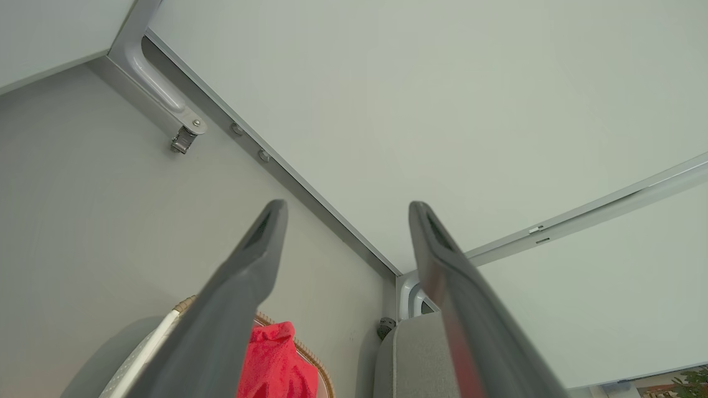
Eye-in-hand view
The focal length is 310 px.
So how far away from us is the spot at 125,305 in this picture? Measure in inches. No need to be exact.
17 inches
In three-dimensional space, how far apart are the spot at 637,327 and the spot at 300,337? Measure in inches. No need to be exact.
45 inches
Guess how far the spot at 51,124 is from the lens. Measure in inches. No need to be exact.
18 inches
Of the two, the spot at 300,337 and the clothing seen at 273,378, which is closest to the camera?
The clothing seen at 273,378
which is nearer, the seat seen at 407,378 or the spot at 637,327
The seat seen at 407,378
Say the depth of the spot at 385,61. Measure in inches. No need to be exact.
23 inches
